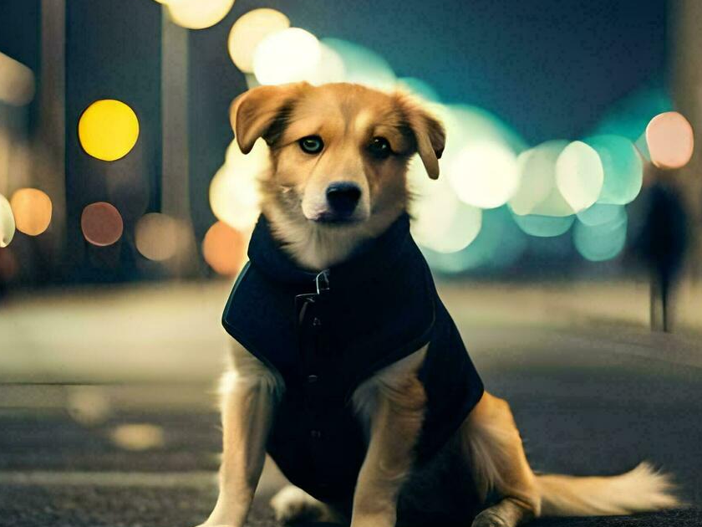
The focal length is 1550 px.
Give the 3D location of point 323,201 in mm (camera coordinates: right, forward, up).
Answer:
(-82, 4684, 189)

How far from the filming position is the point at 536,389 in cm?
1191

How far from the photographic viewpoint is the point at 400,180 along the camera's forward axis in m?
4.92

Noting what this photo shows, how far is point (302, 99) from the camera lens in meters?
4.85

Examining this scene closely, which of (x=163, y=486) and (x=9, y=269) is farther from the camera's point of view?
(x=9, y=269)

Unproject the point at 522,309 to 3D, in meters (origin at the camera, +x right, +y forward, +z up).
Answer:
(3.47, 31.18, -0.92)

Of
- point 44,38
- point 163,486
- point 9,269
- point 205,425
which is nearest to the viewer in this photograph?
point 163,486

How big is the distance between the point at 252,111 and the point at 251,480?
3.78 feet

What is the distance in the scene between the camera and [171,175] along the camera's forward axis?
57.3m

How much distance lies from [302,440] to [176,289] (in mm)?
49085

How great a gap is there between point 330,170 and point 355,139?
0.45ft

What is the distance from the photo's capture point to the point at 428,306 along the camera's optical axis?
4.82 m

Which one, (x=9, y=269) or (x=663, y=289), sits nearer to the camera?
(x=663, y=289)

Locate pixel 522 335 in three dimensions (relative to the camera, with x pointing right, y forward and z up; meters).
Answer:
(2.30, 20.68, -0.96)

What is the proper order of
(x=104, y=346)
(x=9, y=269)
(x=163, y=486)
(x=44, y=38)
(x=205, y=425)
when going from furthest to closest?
(x=44, y=38)
(x=9, y=269)
(x=104, y=346)
(x=205, y=425)
(x=163, y=486)

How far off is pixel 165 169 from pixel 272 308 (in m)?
54.6

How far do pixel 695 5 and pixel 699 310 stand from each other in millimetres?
33143

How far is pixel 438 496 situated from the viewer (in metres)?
5.21

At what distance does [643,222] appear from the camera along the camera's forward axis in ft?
67.7

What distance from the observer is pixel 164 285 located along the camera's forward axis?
62188mm

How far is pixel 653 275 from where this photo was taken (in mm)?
20586

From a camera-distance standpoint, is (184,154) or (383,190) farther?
(184,154)

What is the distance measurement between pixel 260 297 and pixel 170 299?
36.1 m
